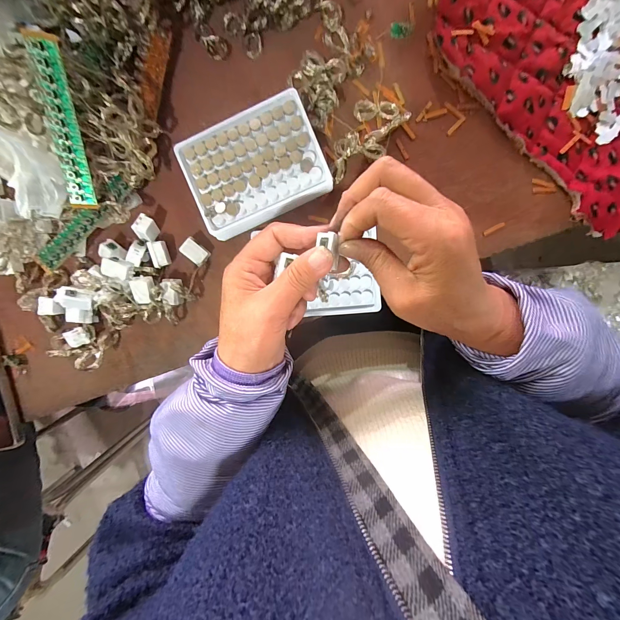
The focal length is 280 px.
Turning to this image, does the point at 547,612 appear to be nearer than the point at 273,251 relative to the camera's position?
Yes

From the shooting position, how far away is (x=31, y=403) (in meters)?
0.335

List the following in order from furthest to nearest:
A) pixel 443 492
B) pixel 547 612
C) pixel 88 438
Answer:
pixel 88 438 → pixel 443 492 → pixel 547 612

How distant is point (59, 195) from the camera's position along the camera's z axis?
0.269m

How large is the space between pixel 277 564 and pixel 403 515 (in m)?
0.083

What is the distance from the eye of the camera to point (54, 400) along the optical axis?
334 millimetres

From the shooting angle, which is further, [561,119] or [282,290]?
[561,119]

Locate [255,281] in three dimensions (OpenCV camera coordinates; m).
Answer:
(-0.042, -0.022, 0.219)

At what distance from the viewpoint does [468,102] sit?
28.4 centimetres

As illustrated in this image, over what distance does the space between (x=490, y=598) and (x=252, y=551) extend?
12.7cm

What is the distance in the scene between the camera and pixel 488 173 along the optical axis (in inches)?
11.52

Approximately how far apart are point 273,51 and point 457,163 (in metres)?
0.226

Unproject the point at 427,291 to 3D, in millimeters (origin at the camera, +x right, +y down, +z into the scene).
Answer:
(75, -12, 182)

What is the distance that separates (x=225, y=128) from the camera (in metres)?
0.271

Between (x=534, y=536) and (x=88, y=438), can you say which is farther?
(x=88, y=438)

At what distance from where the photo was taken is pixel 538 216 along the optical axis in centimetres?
29.1

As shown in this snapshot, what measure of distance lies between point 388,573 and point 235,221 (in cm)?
29.3

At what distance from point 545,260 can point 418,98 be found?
0.553 metres

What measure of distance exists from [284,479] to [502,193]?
1.104ft

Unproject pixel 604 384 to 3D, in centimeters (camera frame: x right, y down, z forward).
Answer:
(22.9, 5.8, 22.2)

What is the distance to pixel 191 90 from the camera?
0.307 m

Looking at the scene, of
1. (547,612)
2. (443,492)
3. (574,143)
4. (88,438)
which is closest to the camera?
(547,612)

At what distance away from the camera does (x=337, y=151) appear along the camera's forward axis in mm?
293
